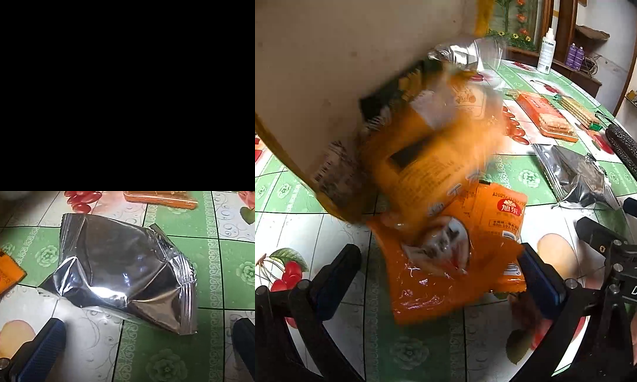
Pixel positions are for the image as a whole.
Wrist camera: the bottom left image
est. length of the silver foil bag at (x=128, y=272) (cm) ... 8.8
